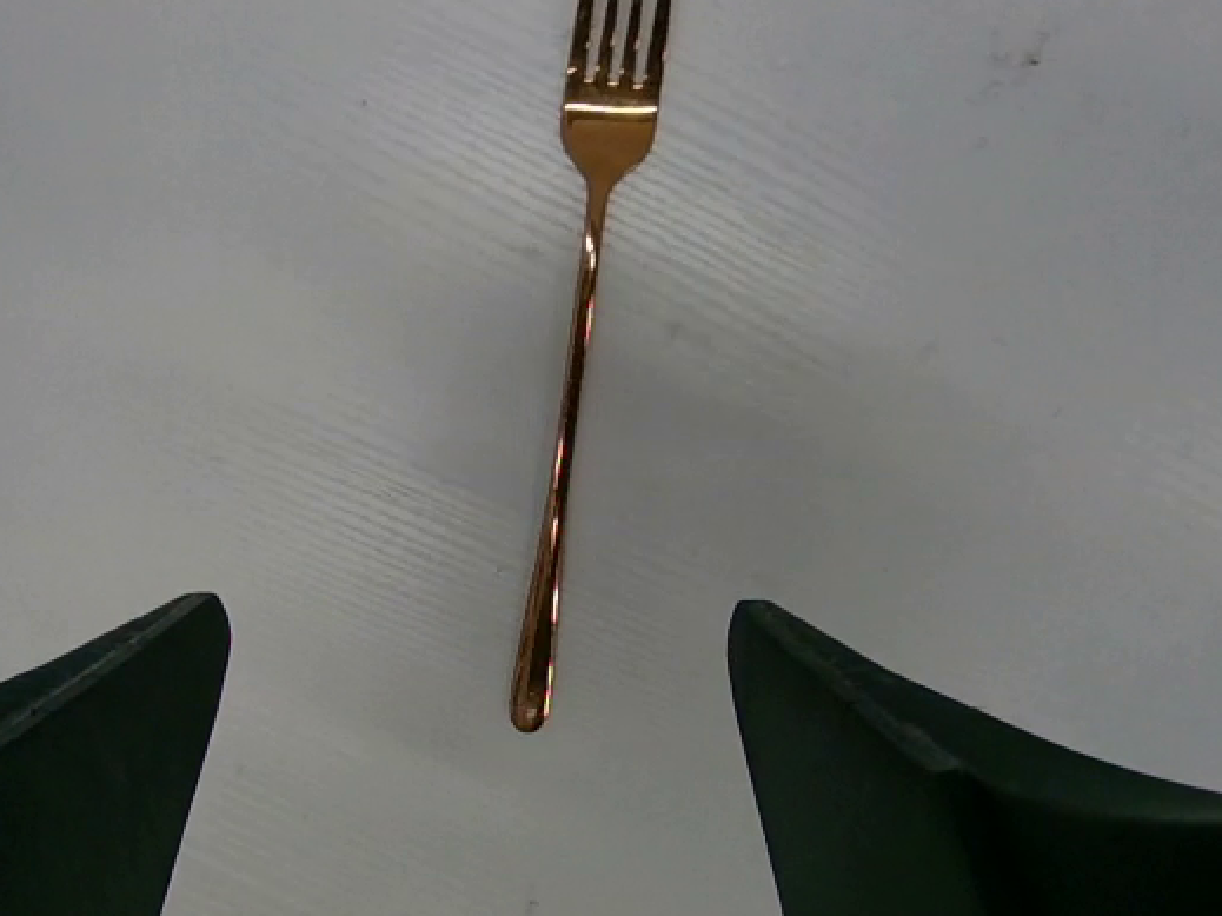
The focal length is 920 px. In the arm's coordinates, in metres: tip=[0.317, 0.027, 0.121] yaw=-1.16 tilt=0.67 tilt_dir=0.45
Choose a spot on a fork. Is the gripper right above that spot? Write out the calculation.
Fork: pixel (611, 97)
Spot straight below the gripper: (505, 493)
Gap right in the picture: about 0.026 m
Gap up in the picture: about 0.101 m
Picture right, in the arm's axes = (cos(yaw), sin(yaw)) = (cos(-1.16), sin(-1.16)) = (0.399, -0.917)
Picture up, in the arm's axes = (-sin(yaw), cos(yaw)) = (0.917, 0.399)
Move = gap right * picture right + gap up * picture up = 0.026 * (0.399, -0.917) + 0.101 * (0.917, 0.399) = (0.103, 0.016) m
Goal = tip + move = (0.317, 0.027) + (0.103, 0.016) = (0.420, 0.043) m
Length of the move = sqrt(0.103^2 + 0.016^2) = 0.104 m
Lined up (within 0.02 m)? 0.104 >= 0.02, so no
